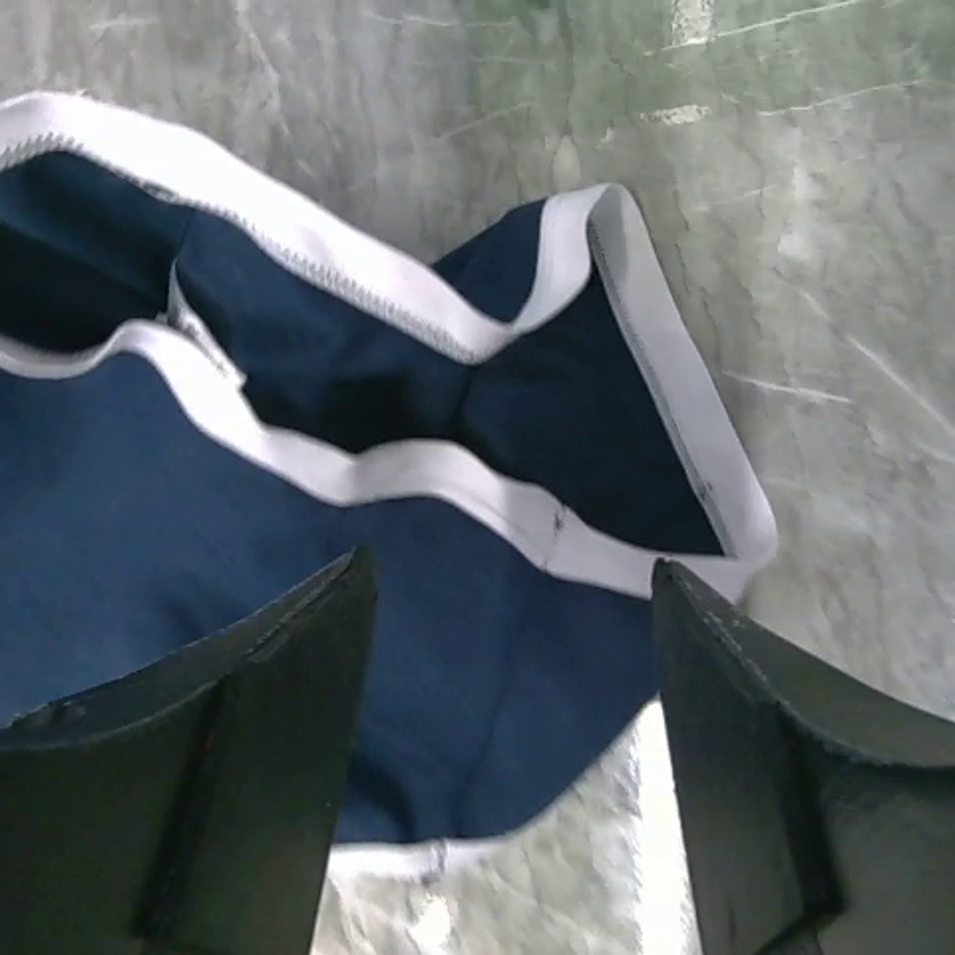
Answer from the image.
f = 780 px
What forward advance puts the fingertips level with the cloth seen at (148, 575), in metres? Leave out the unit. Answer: 0.038
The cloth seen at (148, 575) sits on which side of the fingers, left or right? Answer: left
